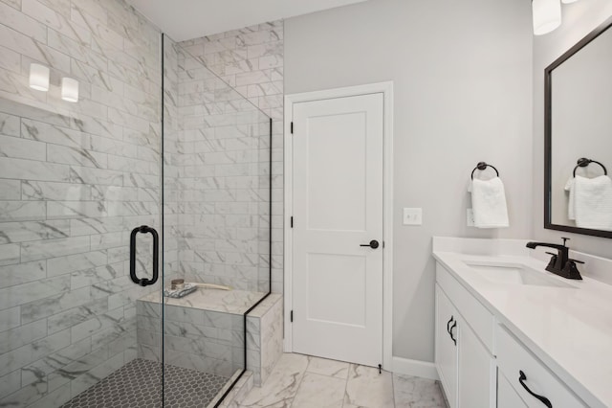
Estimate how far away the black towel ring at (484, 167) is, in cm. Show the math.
Endpoints: (470, 175), (499, 172)
True size ~ 19.3 cm
Size in pixels = sqrt((499 - 470)**2 + (175 - 172)**2) = 29 px
Focal length ~ 260 px
Depth = focal length * true size / size in pixels = 260 * 19.3 / 29 = 173.0 cm
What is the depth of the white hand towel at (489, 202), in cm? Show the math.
Endpoints: (493, 177), (493, 228)
True size ~ 32.6 cm
Size in pixels = 228 - 177 = 51 px
Depth = focal length * true size / size in pixels = 260 * 32.6 / 51 = 166.2 cm
